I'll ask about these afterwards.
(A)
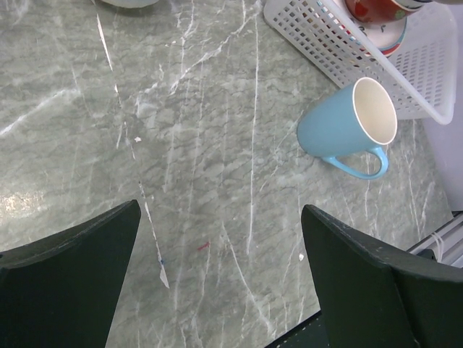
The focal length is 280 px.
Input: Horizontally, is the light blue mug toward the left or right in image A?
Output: right
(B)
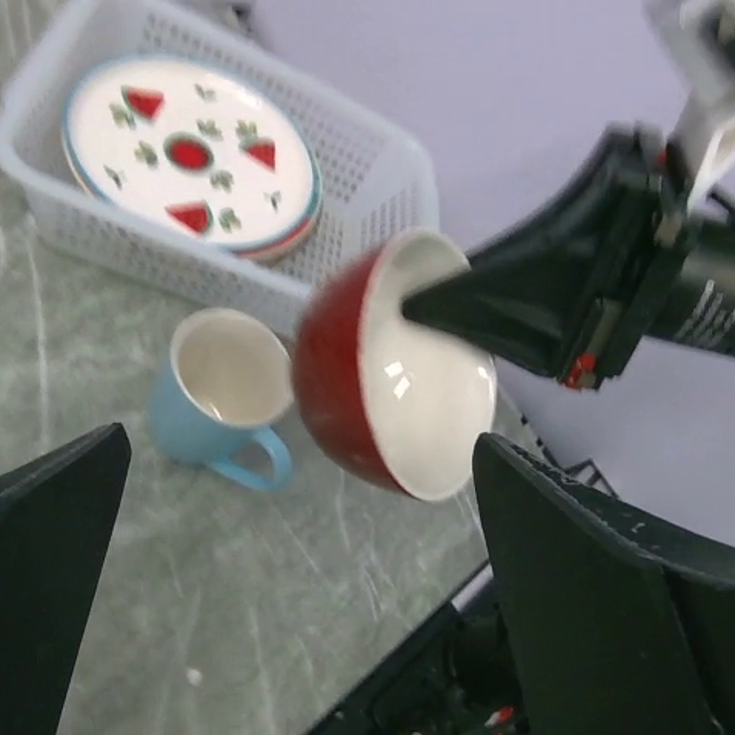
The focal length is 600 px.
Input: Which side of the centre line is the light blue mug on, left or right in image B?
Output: left
